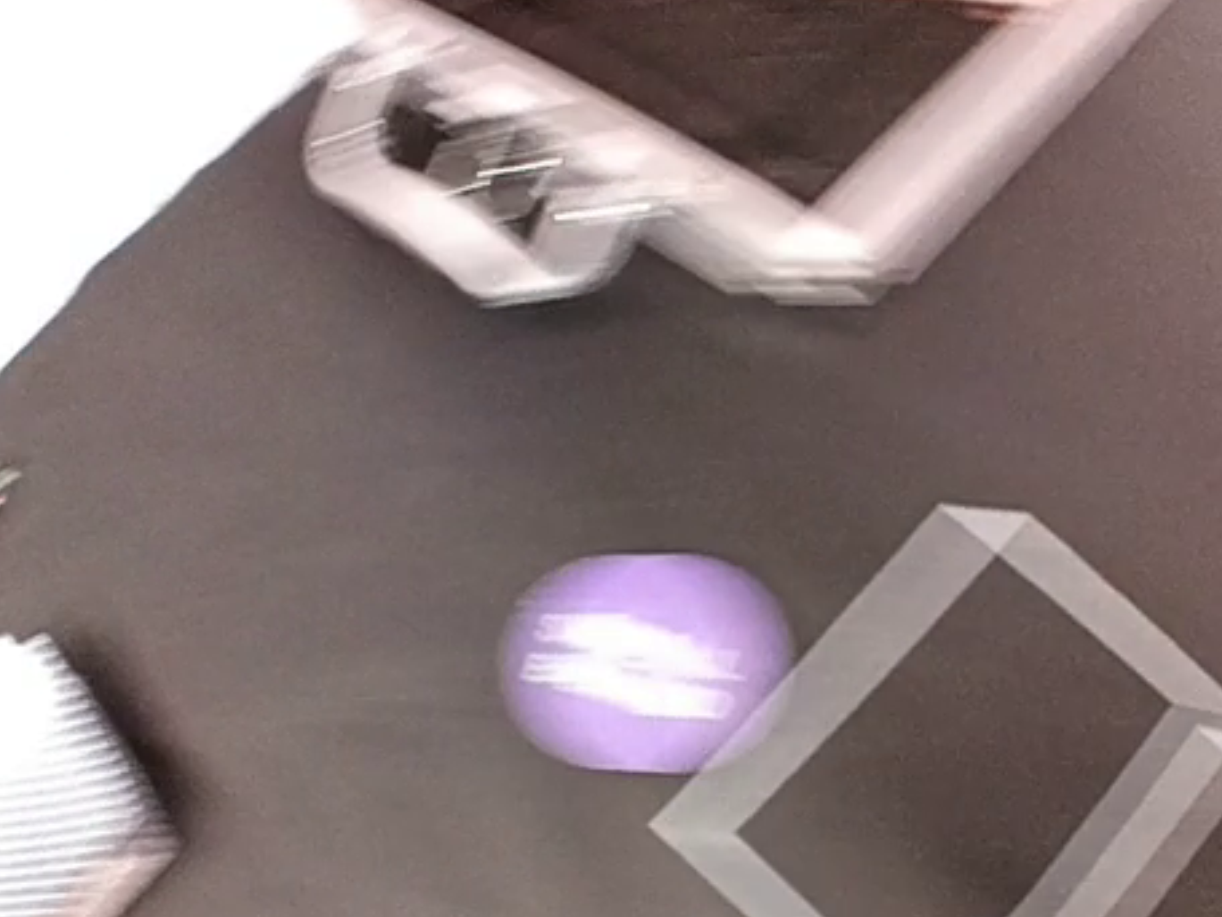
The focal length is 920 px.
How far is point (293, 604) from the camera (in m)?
0.205
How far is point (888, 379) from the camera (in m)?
0.209
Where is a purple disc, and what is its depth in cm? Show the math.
Position in the image: (639, 655)
Endpoints: (502, 664), (789, 664)
Size in pixels = 789 - 502 = 287 px
Actual size: about 6.2 cm
Depth = focal length * actual size / size in pixels = 920 * 6.2 / 287 = 19.9 cm
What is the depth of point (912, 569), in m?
0.195
